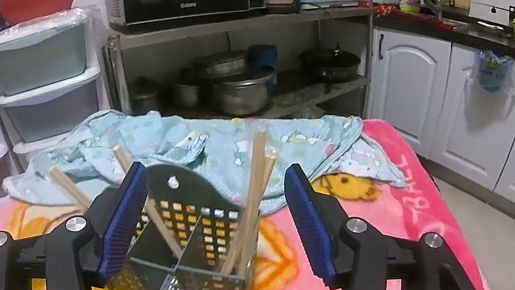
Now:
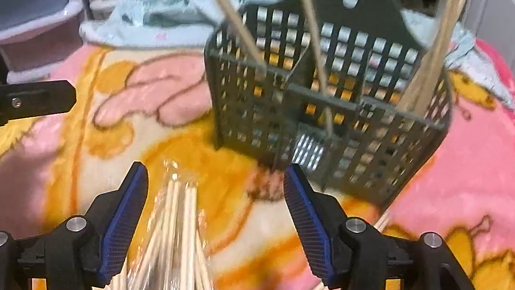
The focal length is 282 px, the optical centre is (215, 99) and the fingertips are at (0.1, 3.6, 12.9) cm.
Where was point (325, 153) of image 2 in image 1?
out of view
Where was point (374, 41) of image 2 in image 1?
[201, 209]
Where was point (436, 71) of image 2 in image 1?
[252, 226]
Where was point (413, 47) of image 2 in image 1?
[232, 209]
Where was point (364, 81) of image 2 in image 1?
[201, 238]
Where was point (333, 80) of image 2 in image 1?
[182, 236]
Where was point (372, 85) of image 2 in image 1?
[212, 237]
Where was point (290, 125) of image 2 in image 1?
[150, 279]
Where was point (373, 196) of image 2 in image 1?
out of view
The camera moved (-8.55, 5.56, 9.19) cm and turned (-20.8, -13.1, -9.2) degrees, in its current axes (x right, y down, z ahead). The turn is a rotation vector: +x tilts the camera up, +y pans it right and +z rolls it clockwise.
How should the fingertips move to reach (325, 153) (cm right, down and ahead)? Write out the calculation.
Same point in image 1: out of view, so can't triangulate
Depth by eye ≈ 20.1 cm
Right of the camera ≈ 8.4 cm
Down from the camera ≈ 4.1 cm
From the fingertips = (right, down, depth) - fingertips = (8.4, 4.1, 20.1) - (0.1, 3.6, 12.9) = (8.3, 0.5, 7.2) cm
Would the fingertips close on that exact spot? no
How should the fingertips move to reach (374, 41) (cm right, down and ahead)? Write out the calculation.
Same point in image 1: (201, 209)
Lens distortion: too large to triangulate
Depth by eye ≈ 19.5 cm
Right of the camera ≈ 12.6 cm
Down from the camera ≈ -4.6 cm
From the fingertips = (right, down, depth) - fingertips = (12.6, -4.6, 19.5) - (0.1, 3.6, 12.9) = (12.5, -8.2, 6.6) cm
Would the fingertips close on that exact spot? no
